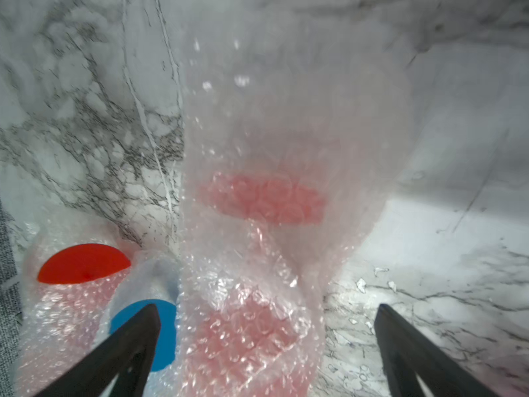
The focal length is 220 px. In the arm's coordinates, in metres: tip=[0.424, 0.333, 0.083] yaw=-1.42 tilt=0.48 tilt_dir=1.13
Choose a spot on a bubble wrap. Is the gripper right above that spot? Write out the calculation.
Bubble wrap: pixel (63, 309)
Spot straight below the gripper: (309, 248)
Offset right in the image ≈ -0.195 m
Offset up in the image ≈ -0.061 m
Image right, in the arm's axes = (cos(yaw), sin(yaw)) = (cos(-1.42), sin(-1.42)) = (0.150, -0.989)
Image up, in the arm's axes = (-sin(yaw), cos(yaw)) = (0.989, 0.150)
Move = offset right × image right + offset up × image up = -0.195 × (0.150, -0.989) + (-0.061) × (0.989, 0.150) = (-0.090, 0.184) m
Goal = tip + move = (0.424, 0.333) + (-0.090, 0.184) = (0.334, 0.517) m
Distance to move = √((-0.090)² + 0.184²) = 0.205 m
Lined up (within 0.02 m)? 0.205 ≥ 0.02, so no
